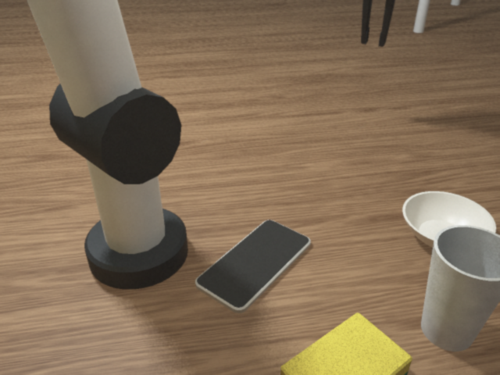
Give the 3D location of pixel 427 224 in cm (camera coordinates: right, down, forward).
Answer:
(23.6, 4.9, 61.6)

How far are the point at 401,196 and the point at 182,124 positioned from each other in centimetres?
41.2

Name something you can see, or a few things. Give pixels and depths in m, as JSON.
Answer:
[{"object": "phone", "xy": [252, 266], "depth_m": 0.547}]

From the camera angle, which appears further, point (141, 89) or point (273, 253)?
point (273, 253)

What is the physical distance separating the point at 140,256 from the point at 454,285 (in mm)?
323

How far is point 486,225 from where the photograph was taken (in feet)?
1.913

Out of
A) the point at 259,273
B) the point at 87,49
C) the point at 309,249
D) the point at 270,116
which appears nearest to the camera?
the point at 87,49

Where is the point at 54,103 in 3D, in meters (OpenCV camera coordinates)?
(-0.193, -0.083, 0.459)

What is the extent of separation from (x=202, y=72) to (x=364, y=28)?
17.15 inches

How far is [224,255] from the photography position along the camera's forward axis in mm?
561

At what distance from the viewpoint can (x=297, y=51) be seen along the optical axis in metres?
1.194

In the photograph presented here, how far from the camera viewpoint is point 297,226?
2.029 ft

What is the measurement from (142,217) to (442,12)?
138.3 cm

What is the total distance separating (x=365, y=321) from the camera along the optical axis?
459 mm

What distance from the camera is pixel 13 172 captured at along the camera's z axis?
0.728 metres

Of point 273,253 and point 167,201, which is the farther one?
point 167,201

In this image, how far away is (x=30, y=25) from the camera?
4.539ft

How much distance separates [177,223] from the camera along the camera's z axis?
0.570 m
